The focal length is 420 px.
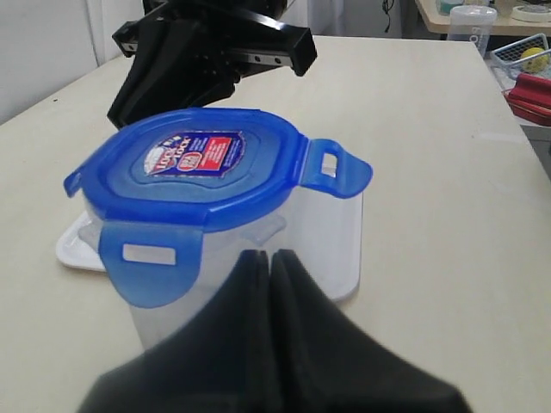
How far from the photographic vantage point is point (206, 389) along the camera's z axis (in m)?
0.055

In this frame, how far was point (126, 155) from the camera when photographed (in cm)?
17.6

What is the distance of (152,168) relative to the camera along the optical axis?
16.7 centimetres

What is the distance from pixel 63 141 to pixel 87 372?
35.6 cm

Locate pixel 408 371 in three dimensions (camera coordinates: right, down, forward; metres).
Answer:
(0.020, 0.027, 0.063)

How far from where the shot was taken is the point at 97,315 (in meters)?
0.318

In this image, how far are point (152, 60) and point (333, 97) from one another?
432 millimetres

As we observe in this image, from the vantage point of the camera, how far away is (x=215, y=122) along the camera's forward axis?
19.4cm

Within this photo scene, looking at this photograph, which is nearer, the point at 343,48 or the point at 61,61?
the point at 61,61

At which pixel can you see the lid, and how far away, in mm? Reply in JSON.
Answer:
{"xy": [194, 169], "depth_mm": 164}

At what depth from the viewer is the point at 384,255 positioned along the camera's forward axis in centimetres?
36.2

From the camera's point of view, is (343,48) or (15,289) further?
(343,48)

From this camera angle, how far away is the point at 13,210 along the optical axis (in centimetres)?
42.8

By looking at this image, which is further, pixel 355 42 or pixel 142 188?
pixel 355 42

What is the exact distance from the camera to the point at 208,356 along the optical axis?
0.217ft

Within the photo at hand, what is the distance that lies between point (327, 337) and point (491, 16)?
3.667 feet

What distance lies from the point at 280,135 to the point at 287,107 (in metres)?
0.455

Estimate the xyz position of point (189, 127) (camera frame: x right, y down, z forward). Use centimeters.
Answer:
(-3.8, -2.7, 19.1)
